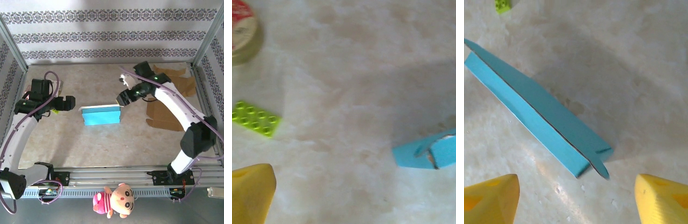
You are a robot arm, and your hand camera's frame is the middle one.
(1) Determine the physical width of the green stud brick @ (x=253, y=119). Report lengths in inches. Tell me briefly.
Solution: Roughly 1.3 in.
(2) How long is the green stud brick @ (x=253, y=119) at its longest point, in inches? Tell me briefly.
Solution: Best guess, 2.5 in.
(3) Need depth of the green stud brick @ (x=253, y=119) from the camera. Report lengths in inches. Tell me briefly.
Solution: 11.5 in from the camera.
